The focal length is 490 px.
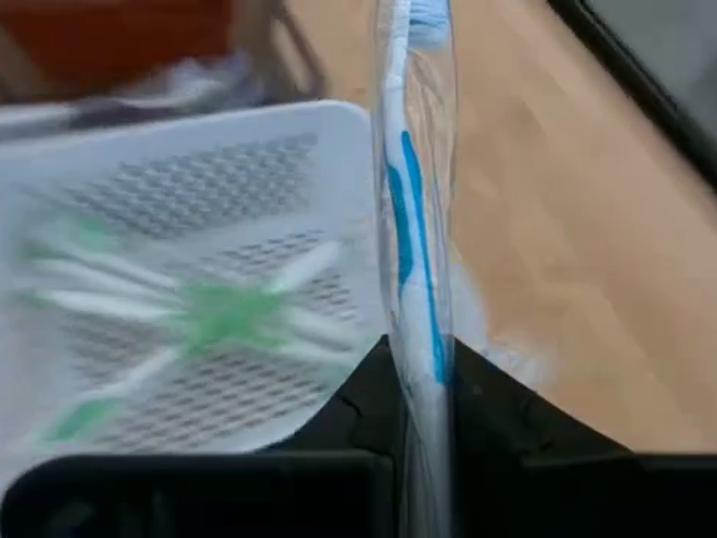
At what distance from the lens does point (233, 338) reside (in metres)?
0.23

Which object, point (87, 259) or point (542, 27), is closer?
point (87, 259)

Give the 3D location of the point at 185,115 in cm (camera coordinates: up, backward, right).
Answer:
(9.3, -29.5, -10.5)

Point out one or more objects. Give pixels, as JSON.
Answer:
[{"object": "blue-and-clear toothbrush", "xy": [414, 211]}]

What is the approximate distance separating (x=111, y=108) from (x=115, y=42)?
0.340 ft

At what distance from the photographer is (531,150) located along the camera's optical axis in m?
0.38

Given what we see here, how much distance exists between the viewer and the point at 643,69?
1.392ft

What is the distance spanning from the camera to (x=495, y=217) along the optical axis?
33.8 cm

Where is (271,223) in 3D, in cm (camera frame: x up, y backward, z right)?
(2.8, -29.8, -5.3)

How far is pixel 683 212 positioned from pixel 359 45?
0.29 meters

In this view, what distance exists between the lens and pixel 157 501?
0.116 ft

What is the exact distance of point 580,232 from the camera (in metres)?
0.34

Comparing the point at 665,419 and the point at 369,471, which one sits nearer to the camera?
the point at 369,471

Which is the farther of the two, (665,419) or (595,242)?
(595,242)

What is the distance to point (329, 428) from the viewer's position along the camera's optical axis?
6.3 centimetres

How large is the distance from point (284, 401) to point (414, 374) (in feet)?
0.57

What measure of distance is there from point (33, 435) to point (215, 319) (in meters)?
0.09

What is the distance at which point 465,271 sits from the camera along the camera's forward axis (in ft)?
1.02
